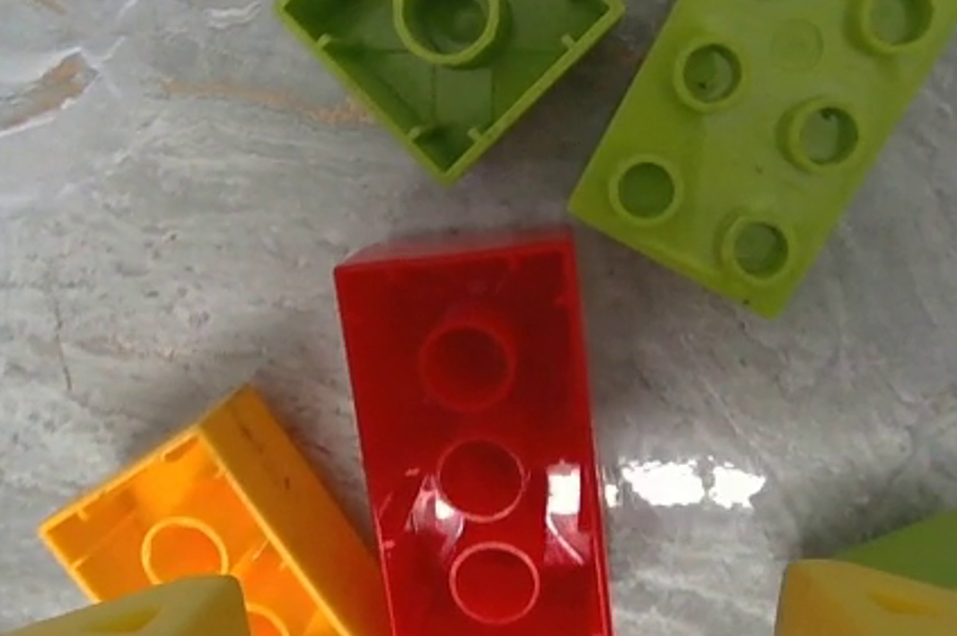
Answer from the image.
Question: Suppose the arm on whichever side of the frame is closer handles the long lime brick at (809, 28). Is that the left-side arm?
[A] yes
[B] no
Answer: B

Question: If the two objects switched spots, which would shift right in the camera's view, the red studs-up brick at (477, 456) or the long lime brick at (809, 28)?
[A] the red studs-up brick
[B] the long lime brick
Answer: A

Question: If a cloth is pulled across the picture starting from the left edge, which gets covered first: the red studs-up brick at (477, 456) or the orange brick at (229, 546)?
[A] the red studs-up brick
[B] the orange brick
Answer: B

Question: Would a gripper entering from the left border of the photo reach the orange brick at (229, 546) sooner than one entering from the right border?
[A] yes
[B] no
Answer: A

